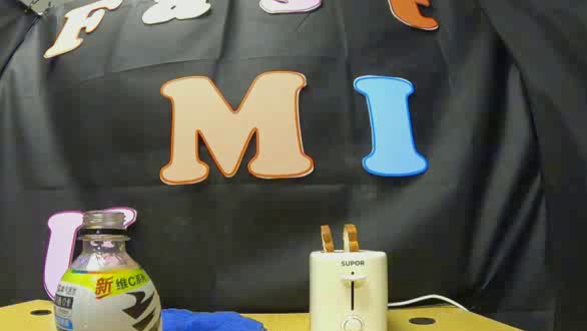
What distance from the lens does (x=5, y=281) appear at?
556mm

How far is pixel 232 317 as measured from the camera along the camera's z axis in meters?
0.43

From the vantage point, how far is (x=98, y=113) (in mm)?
758

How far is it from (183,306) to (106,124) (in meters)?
0.57

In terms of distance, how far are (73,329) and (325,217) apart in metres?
0.56

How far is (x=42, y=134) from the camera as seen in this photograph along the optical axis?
742 millimetres

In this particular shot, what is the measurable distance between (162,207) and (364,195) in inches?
17.55

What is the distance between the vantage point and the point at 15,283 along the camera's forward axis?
1.870 ft

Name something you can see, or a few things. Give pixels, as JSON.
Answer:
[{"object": "water bottle", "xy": [110, 318]}]

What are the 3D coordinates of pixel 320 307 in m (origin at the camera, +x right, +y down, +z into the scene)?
(0.039, 0.216, 0.393)

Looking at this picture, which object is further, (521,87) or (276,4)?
(276,4)

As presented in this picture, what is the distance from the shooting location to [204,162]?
2.275 feet

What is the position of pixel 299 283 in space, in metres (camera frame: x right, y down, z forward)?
(0.013, 0.272, 0.612)

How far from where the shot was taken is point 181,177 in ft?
2.26

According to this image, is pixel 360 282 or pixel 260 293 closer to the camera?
pixel 360 282

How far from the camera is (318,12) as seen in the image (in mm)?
814

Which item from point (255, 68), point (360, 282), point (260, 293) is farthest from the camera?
point (255, 68)

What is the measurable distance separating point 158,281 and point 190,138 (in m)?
0.38
